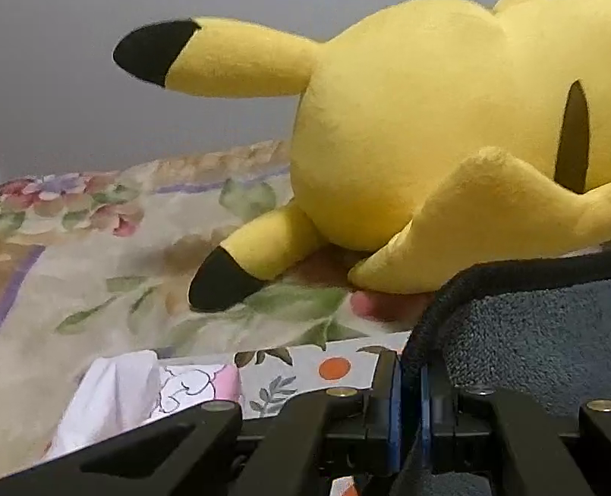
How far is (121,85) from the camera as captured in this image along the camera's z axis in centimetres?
146.9

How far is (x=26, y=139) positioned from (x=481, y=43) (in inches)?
60.32

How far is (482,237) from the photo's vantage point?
0.355 meters

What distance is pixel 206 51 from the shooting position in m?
0.409

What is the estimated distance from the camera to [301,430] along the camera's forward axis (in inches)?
3.54

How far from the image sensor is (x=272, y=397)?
34.8cm

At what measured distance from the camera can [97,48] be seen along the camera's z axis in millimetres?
1422

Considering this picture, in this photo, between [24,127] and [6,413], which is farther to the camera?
[24,127]

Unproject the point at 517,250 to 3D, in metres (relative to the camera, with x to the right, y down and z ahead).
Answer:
(0.144, 0.002, 0.368)

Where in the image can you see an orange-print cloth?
(319,376)

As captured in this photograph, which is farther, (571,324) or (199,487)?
(571,324)

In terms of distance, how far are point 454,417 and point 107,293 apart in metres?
0.485

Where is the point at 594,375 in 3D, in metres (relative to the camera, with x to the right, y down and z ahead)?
(0.091, 0.042, 0.161)

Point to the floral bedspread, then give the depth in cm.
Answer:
(31, 285), 53.3 cm

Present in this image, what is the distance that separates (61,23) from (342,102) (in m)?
1.322

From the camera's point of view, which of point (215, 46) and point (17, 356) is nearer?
point (215, 46)

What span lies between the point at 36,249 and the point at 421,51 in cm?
46.2

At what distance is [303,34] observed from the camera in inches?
54.73

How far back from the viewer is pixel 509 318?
16.1 centimetres

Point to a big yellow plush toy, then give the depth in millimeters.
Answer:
(486,126), 386 millimeters
